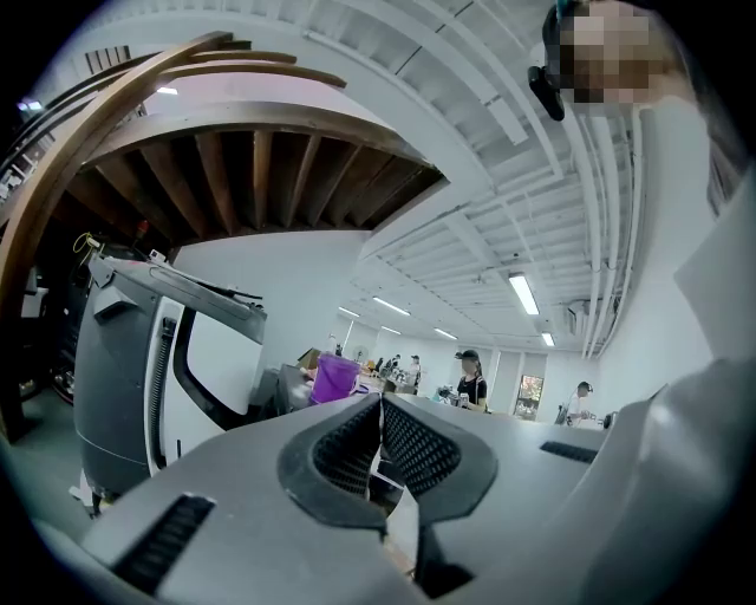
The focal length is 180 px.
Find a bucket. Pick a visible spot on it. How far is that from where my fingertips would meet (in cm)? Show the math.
Where the fingertips would meet: at (389, 388), depth ~ 11.0 cm
Bucket: at (337, 372), depth ~ 57.7 cm
Ahead = object depth - fingertip depth = 57.7 - 11.0 = 46.7 cm
Right of the fingertips ~ -14.3 cm
Down from the fingertips ~ 17.3 cm
Distance = sqrt(ahead**2 + right**2 + down**2) = sqrt(46.7**2 + (-14.3)**2 + 17.3**2) = 51.8 cm
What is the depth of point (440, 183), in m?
1.266
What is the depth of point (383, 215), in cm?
199.6
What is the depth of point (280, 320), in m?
1.655
